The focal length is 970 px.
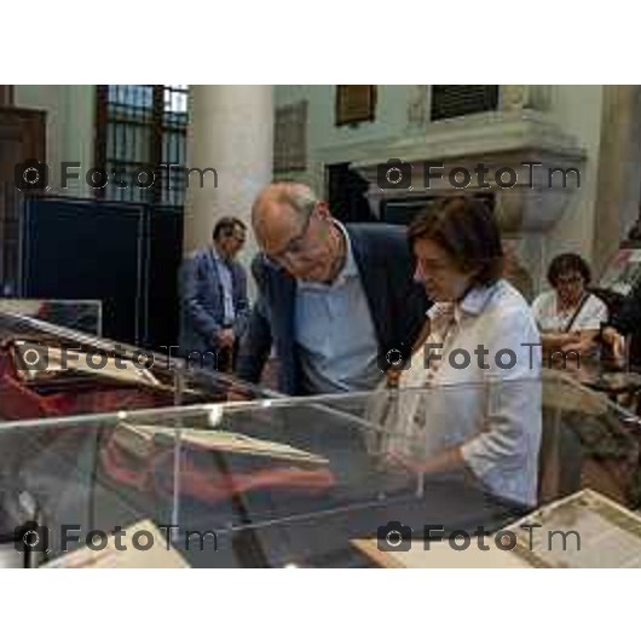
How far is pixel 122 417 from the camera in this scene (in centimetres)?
141

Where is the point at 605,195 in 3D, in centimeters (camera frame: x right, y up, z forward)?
(177, 78, 601)

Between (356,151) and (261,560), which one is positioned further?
(356,151)

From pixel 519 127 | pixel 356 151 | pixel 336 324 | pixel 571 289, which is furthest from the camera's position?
pixel 356 151

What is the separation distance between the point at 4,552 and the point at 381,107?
21.9 feet

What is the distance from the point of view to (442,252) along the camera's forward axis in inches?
67.7

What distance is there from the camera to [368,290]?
7.02ft

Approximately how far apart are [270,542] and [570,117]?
18.1 ft

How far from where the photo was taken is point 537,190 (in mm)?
6098

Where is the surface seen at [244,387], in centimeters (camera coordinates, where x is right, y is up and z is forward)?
(-15, -14, 195)

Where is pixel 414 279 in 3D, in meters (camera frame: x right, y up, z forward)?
(0.21, 0.09, 2.12)

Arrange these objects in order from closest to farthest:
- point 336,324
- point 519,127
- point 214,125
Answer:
point 336,324, point 214,125, point 519,127

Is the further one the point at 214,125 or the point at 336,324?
the point at 214,125

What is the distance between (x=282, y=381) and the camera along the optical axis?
7.22 feet

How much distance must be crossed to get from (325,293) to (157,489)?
0.82 meters

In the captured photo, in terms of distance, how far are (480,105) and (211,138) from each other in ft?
8.17

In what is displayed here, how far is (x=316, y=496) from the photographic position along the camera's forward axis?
146 centimetres

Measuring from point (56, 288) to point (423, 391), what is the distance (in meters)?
4.42

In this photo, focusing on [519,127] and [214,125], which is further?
[519,127]

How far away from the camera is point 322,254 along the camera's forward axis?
6.81ft

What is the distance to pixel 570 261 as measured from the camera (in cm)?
399

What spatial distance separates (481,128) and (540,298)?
2.53 m

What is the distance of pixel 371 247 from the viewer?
7.11 ft
